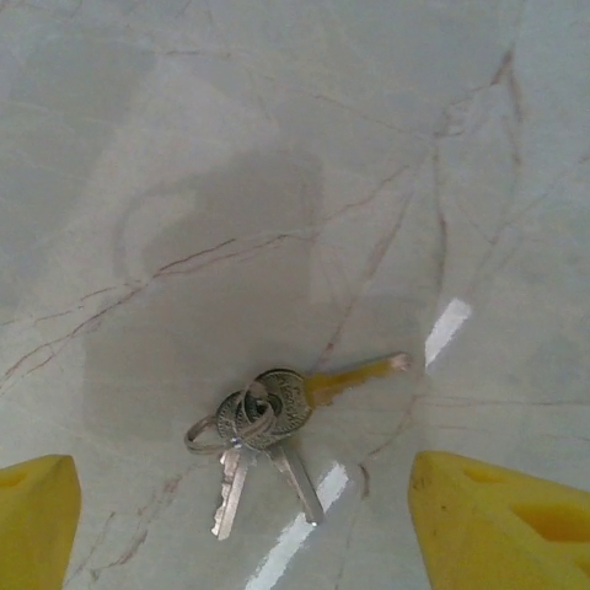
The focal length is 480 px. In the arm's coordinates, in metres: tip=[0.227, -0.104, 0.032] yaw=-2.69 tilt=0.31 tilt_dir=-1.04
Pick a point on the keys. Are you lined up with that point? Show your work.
Keys: pixel (258, 418)
Going straight down, the gripper lands at: (244, 433)
Error right in the picture ≈ 0.004 m
Error up in the picture ≈ 0.005 m
Picture right, in the arm's axes = (cos(yaw), sin(yaw)) = (cos(-2.69), sin(-2.69)) = (-0.900, -0.436)
Picture up, in the arm's axes = (-sin(yaw), cos(yaw)) = (0.436, -0.900)
Move = error right × picture right + error up × picture up = 0.004 × (-0.900, -0.436) + 0.005 × (0.436, -0.900) = (-0.001, -0.006) m
Target = tip + move = (0.227, -0.104) + (-0.001, -0.006) = (0.226, -0.110) m
Length of the move = √((-0.001)² + (-0.006)²) = 0.006 m
Lined up (within 0.02 m)? 0.006 < 0.02, so yes
